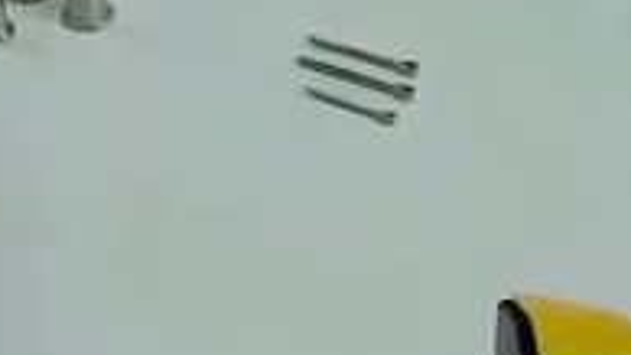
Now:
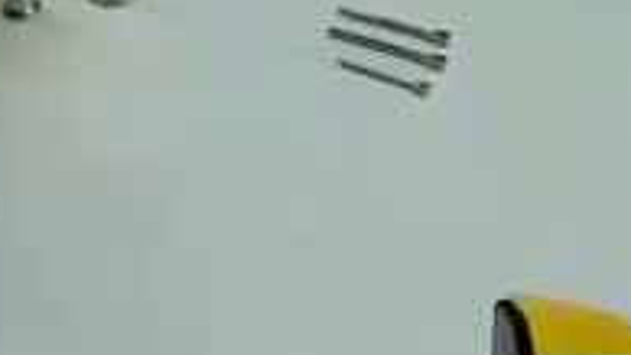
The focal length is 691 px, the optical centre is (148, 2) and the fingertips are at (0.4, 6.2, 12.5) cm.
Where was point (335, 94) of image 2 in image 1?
[305, 121]
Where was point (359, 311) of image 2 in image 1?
[328, 332]
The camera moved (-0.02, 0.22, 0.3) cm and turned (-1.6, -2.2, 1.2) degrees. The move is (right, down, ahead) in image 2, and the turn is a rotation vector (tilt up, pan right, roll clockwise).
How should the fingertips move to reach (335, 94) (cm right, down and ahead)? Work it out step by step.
Same point in image 1: (305, 121)
Lens distortion: small
Without the rotation = (305, 121) rotated by (1.6, 2.2, -1.2) degrees = (335, 99)
Parallax in y = 99 − 94 = 5 px, too small to triangulate
Estimated depth ≈ 25.5 cm
Right of the camera ≈ 7.1 cm
Down from the camera ≈ 3.5 cm
Offset = (right, down, depth) − fingertips = (7.1, 3.5, 25.5) − (0.4, 6.2, 12.5) = (6.7, -2.7, 13.0) cm
Would closing now pinch that exact spot? no
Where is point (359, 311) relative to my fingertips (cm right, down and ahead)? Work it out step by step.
Same point in image 1: (328, 332)
Lens distortion: too large to triangulate
Estimated depth ≈ 17.4 cm
Right of the camera ≈ 5.9 cm
Down from the camera ≈ 8.7 cm
Offset = (right, down, depth) − fingertips = (5.9, 8.7, 17.4) − (0.4, 6.2, 12.5) = (5.5, 2.5, 4.9) cm
Would closing now pinch that exact spot? no
